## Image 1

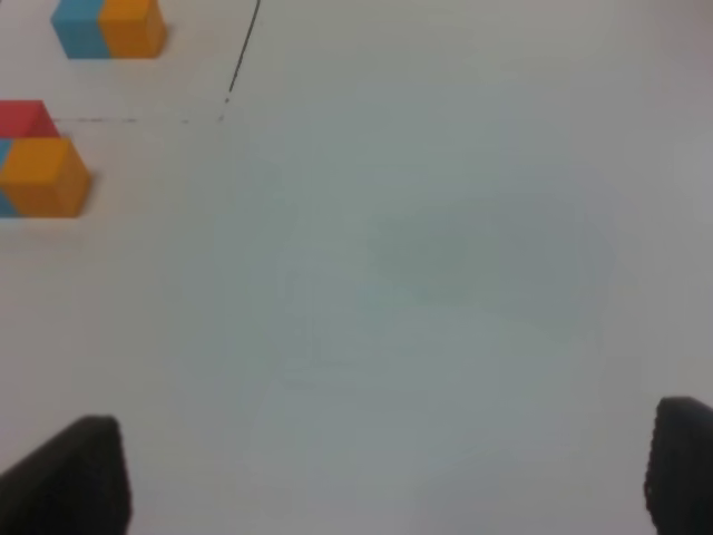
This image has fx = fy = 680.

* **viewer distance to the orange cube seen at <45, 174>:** 45 cm
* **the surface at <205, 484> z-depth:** 35 cm
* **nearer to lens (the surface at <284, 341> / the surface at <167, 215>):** the surface at <284, 341>
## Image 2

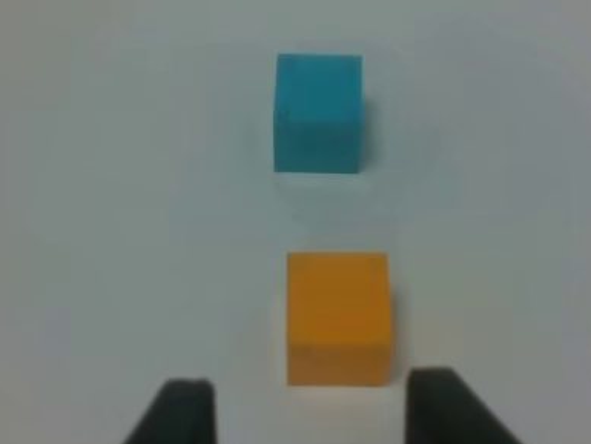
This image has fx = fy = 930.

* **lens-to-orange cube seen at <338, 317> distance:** 35 cm
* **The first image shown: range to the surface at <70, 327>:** 42 cm
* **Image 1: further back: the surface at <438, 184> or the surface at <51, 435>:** the surface at <438, 184>
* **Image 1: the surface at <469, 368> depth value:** 40 cm
